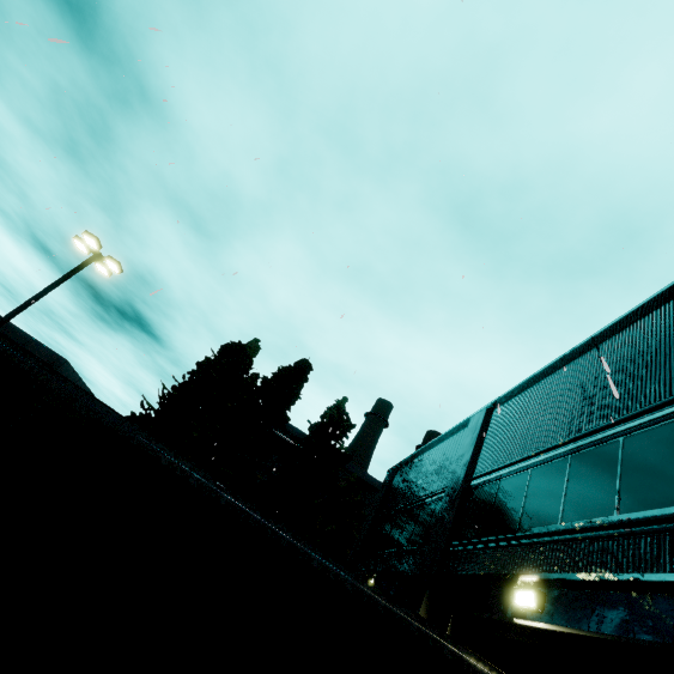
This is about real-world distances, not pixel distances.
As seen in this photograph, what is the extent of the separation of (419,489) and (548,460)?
6907 mm

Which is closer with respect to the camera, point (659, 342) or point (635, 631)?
point (635, 631)

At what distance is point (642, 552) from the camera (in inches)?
188

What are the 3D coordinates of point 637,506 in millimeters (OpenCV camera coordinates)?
(4186, 2368, 5352)

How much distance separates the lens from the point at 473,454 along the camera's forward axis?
1071 cm

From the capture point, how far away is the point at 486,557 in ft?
25.3

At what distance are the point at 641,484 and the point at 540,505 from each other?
2151 mm

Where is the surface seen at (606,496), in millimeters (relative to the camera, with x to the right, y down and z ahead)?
(4182, 2471, 5961)

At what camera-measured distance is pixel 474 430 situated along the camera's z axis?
11.5 meters

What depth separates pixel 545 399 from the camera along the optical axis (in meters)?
9.12

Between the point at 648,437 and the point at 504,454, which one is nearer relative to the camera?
the point at 648,437

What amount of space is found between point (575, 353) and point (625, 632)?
567 centimetres

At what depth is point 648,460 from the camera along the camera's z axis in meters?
5.62

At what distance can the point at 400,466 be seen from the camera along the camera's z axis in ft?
58.4

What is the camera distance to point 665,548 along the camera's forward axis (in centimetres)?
454

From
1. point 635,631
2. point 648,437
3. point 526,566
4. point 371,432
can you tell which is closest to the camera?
point 635,631

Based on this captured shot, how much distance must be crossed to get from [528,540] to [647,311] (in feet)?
15.8

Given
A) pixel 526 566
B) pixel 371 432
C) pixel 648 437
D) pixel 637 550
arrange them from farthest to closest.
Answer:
pixel 371 432, pixel 526 566, pixel 648 437, pixel 637 550

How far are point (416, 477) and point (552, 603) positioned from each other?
31.4ft

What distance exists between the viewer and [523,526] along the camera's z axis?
7.41 m

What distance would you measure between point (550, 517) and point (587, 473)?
1.04 metres

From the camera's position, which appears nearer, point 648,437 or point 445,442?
point 648,437

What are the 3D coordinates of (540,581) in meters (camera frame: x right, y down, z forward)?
(3.06, 3.67, 5.77)
